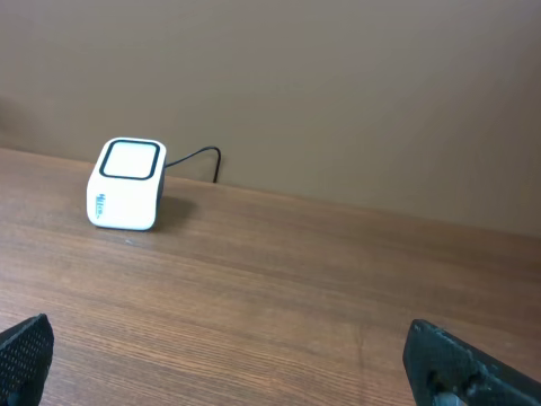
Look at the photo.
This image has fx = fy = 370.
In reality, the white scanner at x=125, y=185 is 9.4 cm wide.
